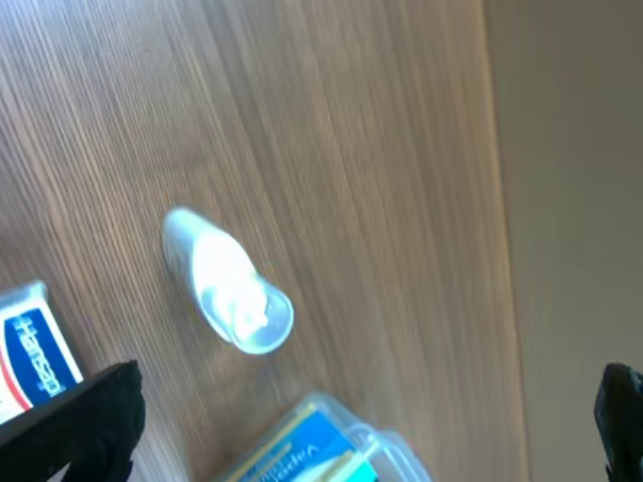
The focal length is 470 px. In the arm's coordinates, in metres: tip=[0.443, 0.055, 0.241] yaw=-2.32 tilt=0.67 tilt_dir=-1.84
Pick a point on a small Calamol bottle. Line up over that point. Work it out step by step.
Small Calamol bottle: pixel (247, 308)
Where the gripper would land: (142, 219)
Gap right in the image ≈ 0.020 m
Gap up in the image ≈ -0.025 m
Image right, in the arm's axes = (cos(yaw), sin(yaw)) = (cos(-2.32), sin(-2.32)) = (-0.681, -0.732)
Image up, in the arm's axes = (-sin(yaw), cos(yaw)) = (0.732, -0.681)
Move = gap right · image right + gap up · image up = 0.020 · (-0.681, -0.732) + (-0.025) · (0.732, -0.681) = (-0.032, 0.002) m
Goal = tip + move = (0.443, 0.055) + (-0.032, 0.002) = (0.411, 0.057) m
Length of the move = √((-0.032)² + 0.002²) = 0.032 m
Lined up before moving (within 0.02 m)? 0.032 ≥ 0.02, so no
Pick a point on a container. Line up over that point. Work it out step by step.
Container: pixel (324, 446)
Where the gripper would land: (142, 219)
Gap right in the image ≈ 0.099 m
Gap up in the image ≈ -0.166 m
Image right, in the arm's axes = (cos(yaw), sin(yaw)) = (cos(-2.32), sin(-2.32)) = (-0.681, -0.732)
Image up, in the arm's axes = (-sin(yaw), cos(yaw)) = (0.732, -0.681)
Move = gap right · image right + gap up · image up = 0.099 · (-0.681, -0.732) + (-0.166) · (0.732, -0.681) = (-0.189, 0.041) m
Goal = tip + move = (0.443, 0.055) + (-0.189, 0.041) = (0.254, 0.096) m
Length of the move = √((-0.189)² + 0.041²) = 0.193 m
Lined up before moving (within 0.02 m)? 0.193 ≥ 0.02, so no
